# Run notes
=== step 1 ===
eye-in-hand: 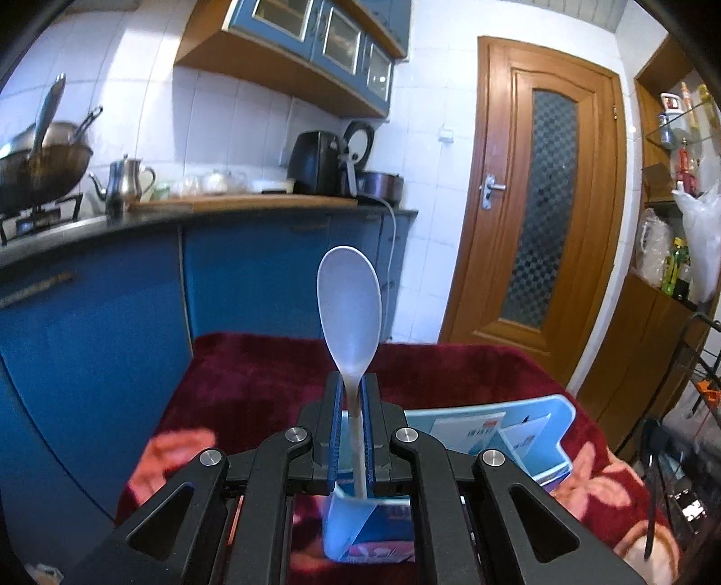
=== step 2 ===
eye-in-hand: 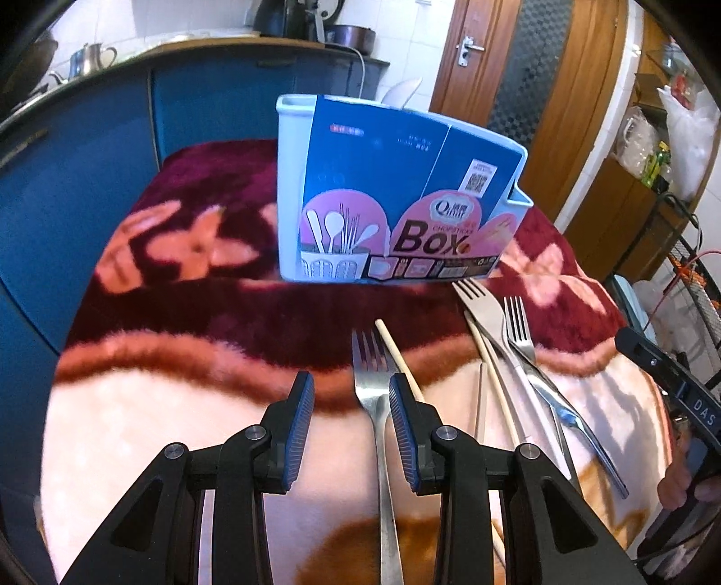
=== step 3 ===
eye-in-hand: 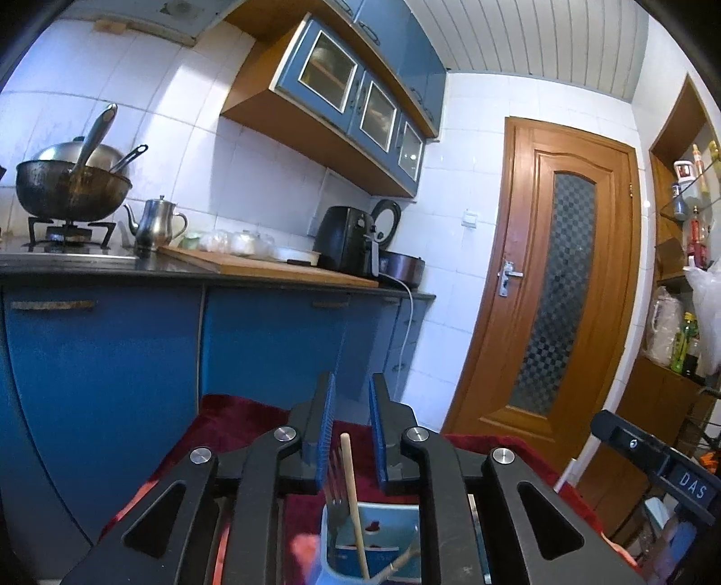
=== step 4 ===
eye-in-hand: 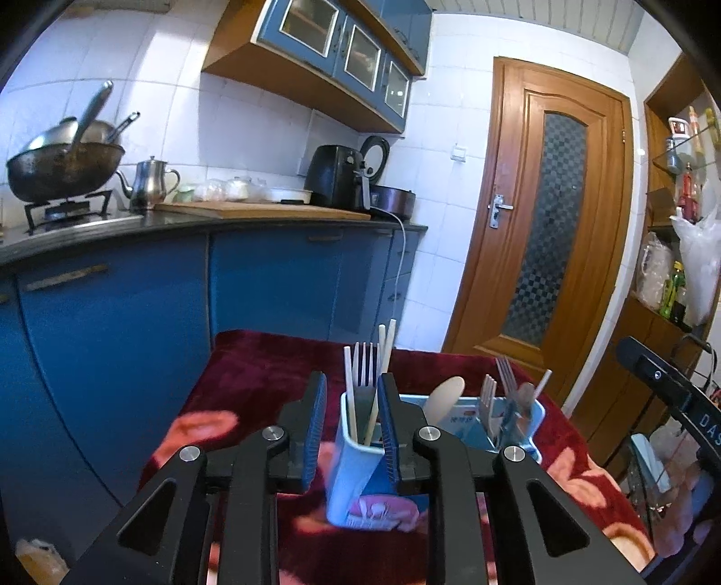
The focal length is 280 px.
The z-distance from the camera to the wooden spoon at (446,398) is 7.3 in.
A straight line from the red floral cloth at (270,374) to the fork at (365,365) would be 8.8 in long.
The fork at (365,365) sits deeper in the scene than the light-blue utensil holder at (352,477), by 1.5 in.
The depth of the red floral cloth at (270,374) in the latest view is 14.9 in.
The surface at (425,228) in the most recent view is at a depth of 57.3 in.
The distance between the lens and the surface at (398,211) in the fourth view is 51.7 in.
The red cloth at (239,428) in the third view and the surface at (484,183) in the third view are 61.4 in apart.
